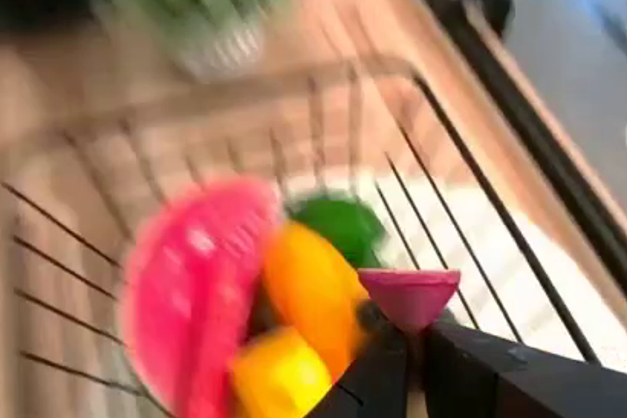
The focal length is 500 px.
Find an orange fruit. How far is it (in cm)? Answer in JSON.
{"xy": [312, 293], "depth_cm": 26.2}
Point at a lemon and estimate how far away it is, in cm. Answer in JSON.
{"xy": [271, 380], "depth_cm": 22.5}
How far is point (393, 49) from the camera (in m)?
0.467
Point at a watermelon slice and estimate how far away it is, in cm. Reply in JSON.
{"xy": [193, 311], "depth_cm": 25.8}
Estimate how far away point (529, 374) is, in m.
0.064
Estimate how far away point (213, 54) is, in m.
0.388
